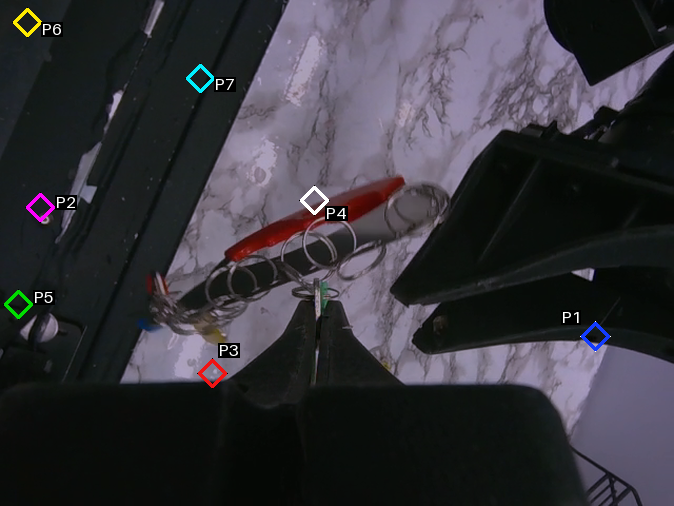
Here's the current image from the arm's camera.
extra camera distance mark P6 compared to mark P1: 0.150 metres
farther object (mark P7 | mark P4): mark P4
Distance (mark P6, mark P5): 0.241 metres
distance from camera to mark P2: 0.362 metres
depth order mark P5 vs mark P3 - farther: mark P3
